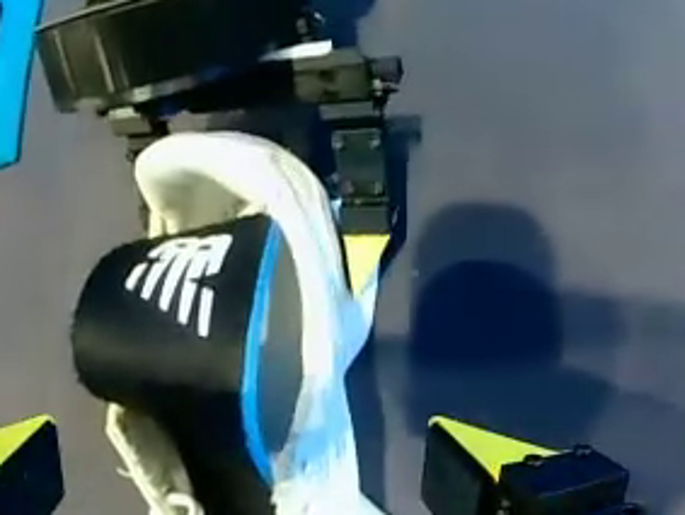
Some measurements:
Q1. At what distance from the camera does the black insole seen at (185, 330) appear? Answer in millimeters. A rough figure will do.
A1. 136 mm

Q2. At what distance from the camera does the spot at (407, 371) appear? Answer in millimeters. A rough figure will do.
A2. 250 mm

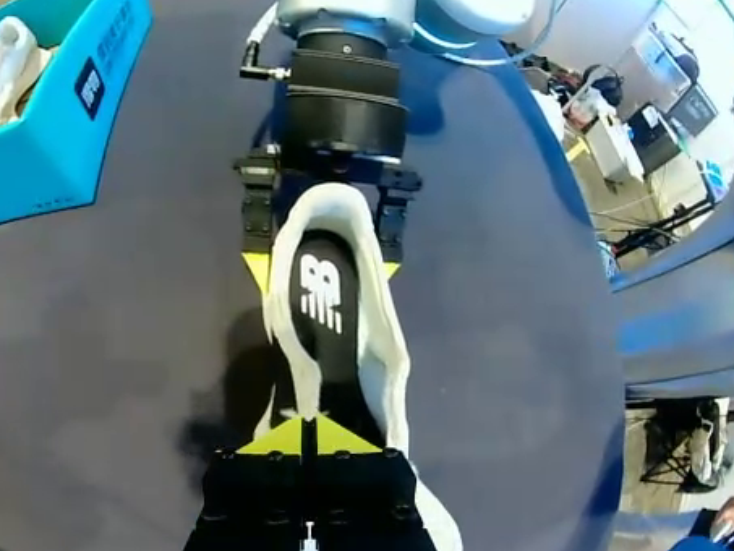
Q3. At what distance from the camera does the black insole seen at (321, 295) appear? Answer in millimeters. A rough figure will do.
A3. 255 mm

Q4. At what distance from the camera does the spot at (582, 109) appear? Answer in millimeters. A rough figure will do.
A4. 1784 mm

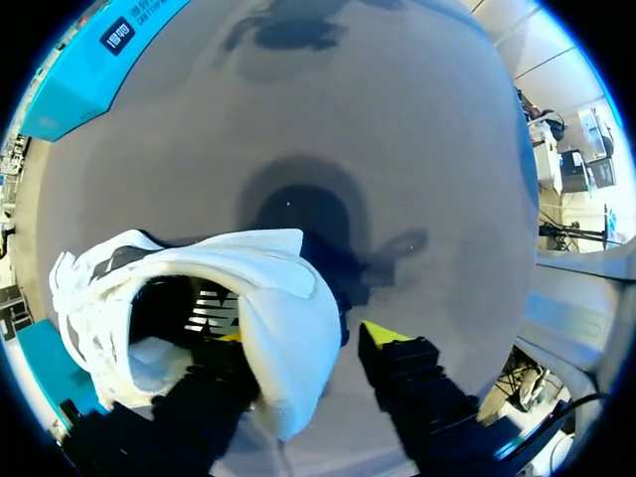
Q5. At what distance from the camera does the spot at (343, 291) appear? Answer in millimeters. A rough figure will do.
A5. 163 mm

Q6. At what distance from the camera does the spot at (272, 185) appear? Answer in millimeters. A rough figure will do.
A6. 155 mm

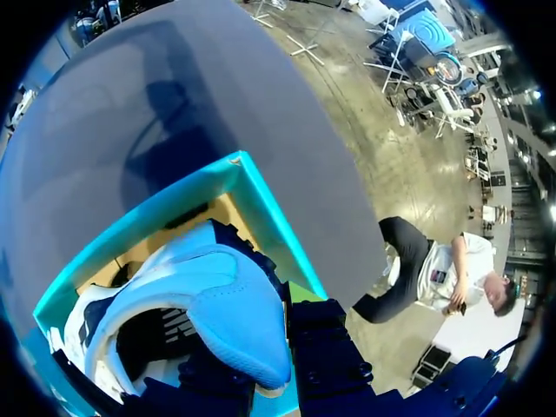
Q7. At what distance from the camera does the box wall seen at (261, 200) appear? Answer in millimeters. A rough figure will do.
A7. 132 mm

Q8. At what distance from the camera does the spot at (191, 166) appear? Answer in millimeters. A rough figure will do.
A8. 240 mm

